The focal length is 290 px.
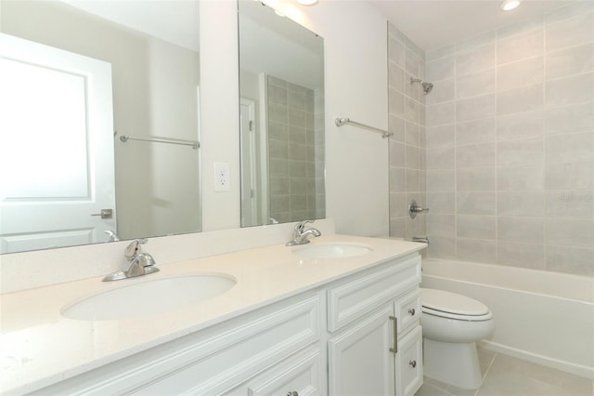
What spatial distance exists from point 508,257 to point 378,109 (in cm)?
159

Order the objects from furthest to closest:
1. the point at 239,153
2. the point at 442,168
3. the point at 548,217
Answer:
the point at 442,168 → the point at 548,217 → the point at 239,153

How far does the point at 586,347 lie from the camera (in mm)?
1659

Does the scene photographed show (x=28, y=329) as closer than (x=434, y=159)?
Yes

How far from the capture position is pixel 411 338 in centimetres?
127

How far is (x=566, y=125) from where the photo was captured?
6.75ft

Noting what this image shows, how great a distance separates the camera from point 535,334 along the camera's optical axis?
5.92ft

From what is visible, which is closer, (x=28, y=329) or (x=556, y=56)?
(x=28, y=329)

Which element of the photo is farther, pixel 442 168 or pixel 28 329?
pixel 442 168

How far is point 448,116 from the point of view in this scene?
2590 millimetres

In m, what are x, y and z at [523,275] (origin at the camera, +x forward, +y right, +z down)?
(2.21, 1.74, 0.59)

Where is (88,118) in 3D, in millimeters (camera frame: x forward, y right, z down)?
(852, -615, -234)

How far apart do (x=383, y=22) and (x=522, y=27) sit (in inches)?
42.8

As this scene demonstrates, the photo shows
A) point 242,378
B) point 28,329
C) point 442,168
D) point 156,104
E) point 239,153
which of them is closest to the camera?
point 28,329

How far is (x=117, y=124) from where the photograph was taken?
0.91 m

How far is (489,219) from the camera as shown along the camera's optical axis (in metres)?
2.39

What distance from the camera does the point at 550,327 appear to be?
1.76m

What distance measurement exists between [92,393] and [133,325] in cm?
11

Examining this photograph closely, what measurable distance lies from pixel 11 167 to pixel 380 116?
1967mm

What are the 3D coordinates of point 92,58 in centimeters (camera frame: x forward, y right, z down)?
(86, -61, -42)

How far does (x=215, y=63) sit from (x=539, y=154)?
2.38 meters

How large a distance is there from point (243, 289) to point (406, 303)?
0.81 m

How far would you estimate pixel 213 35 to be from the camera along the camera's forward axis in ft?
3.73
